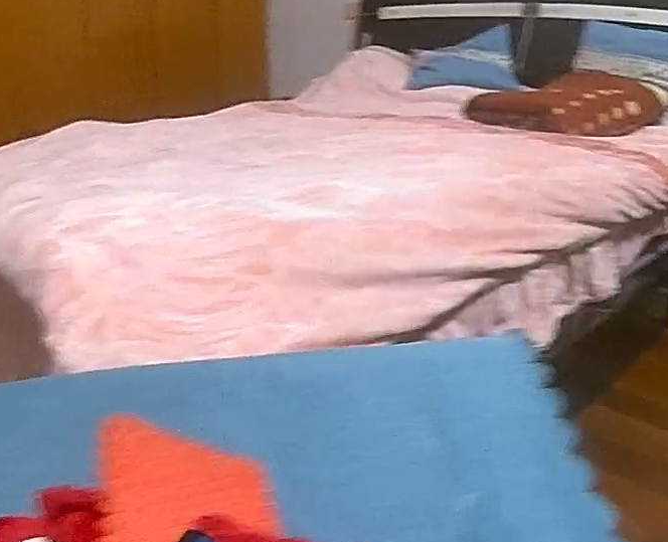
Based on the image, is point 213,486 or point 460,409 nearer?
point 213,486

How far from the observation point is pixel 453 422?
400mm

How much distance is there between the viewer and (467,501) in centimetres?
32.6

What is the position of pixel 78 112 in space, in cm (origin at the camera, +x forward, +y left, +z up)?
(291.6, 132.9, 83.3)

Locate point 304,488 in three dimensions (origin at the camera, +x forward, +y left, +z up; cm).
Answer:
(35.1, 2.0, -12.7)

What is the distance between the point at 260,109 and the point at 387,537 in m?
1.952

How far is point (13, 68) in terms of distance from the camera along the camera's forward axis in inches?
102.66

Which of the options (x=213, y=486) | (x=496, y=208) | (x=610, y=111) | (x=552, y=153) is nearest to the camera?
(x=213, y=486)

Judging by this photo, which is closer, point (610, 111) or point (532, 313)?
point (532, 313)

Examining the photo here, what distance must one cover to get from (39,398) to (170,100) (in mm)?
3058

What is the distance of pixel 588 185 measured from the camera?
3.497 ft

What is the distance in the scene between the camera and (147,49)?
307.8 centimetres

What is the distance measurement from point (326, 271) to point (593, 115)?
1116mm

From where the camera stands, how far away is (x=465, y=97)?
200.0cm

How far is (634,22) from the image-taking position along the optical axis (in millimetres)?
1899

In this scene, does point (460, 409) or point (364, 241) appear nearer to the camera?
point (460, 409)

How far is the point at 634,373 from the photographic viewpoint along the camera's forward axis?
4.347ft

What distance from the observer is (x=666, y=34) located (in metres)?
1.767

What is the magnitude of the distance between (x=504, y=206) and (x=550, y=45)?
1.517 meters

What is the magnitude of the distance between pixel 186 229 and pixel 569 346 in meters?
0.686

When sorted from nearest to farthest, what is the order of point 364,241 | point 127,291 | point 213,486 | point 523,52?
point 213,486 < point 127,291 < point 364,241 < point 523,52

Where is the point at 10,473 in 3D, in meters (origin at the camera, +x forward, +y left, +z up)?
(0.381, 0.238, -0.131)

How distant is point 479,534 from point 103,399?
12.37 inches
